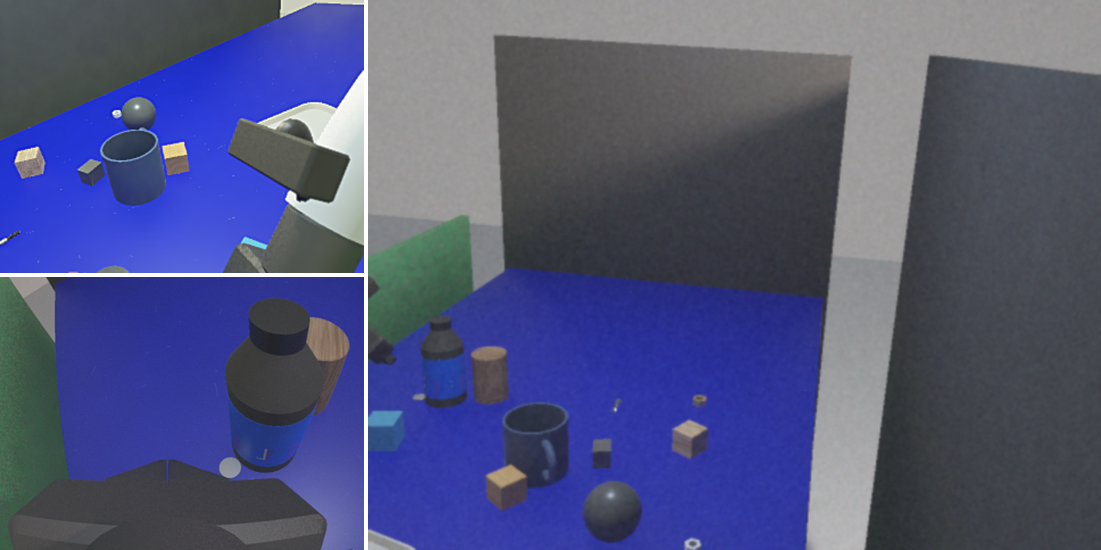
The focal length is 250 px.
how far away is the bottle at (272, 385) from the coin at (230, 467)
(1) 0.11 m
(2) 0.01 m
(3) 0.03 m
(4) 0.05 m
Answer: 1
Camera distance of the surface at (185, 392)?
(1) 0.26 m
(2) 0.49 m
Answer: 1
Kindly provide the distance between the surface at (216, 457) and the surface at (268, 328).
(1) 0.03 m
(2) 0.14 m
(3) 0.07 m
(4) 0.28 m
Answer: 2
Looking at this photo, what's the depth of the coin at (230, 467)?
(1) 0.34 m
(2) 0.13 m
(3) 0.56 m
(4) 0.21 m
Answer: 4
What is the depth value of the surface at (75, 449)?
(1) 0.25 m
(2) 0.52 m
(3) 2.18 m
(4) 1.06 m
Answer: 1
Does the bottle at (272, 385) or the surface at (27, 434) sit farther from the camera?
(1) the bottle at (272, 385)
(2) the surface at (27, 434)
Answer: 2
